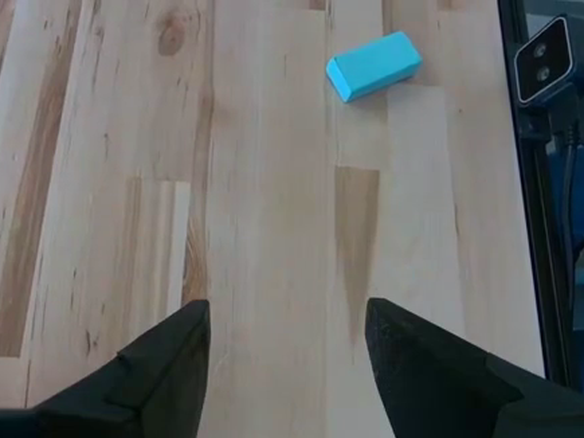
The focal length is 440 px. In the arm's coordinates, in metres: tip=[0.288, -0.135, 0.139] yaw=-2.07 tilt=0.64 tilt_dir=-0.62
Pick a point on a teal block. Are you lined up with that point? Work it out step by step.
Teal block: at (380, 62)
Where the gripper would land if lowered vertically: (248, 353)
Gap right in the picture ≈ 0.091 m
Gap up in the picture ≈ 0.195 m
Picture right, in the arm's axes = (cos(yaw), sin(yaw)) = (cos(-2.07), sin(-2.07)) = (-0.479, -0.878)
Picture up, in the arm's axes = (-sin(yaw), cos(yaw)) = (0.878, -0.479)
Move = gap right * picture right + gap up * picture up = 0.091 * (-0.479, -0.878) + 0.195 * (0.878, -0.479) = (0.128, -0.173) m
Goal = tip + move = (0.288, -0.135) + (0.128, -0.173) = (0.416, -0.308) m
Distance to move = sqrt(0.128^2 + (-0.173)^2) = 0.215 m
Lined up (within 0.02 m)? 0.215 >= 0.02, so no
